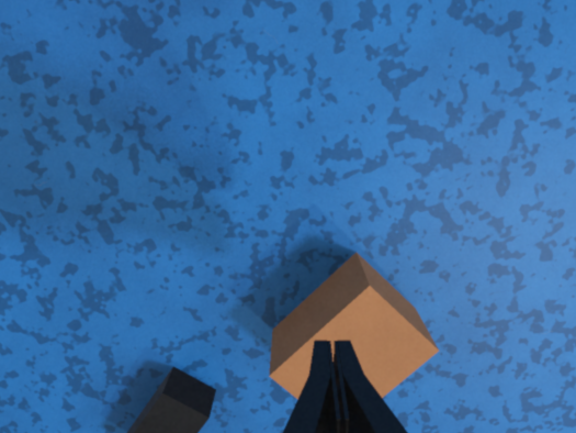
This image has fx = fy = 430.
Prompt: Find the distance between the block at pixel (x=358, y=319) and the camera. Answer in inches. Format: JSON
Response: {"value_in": 6.9}

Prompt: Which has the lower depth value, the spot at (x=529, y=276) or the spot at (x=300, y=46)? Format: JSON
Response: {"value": "spot at (x=300, y=46)"}

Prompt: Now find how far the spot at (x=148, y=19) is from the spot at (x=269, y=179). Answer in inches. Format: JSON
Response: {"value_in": 3.2}

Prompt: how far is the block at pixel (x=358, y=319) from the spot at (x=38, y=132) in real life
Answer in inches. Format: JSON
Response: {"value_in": 6.2}

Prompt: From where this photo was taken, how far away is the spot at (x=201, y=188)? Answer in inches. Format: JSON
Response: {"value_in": 7.8}

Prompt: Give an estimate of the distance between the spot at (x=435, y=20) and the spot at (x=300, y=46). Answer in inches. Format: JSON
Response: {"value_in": 2.2}

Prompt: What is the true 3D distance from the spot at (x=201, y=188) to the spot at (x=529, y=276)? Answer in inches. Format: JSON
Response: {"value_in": 6.5}

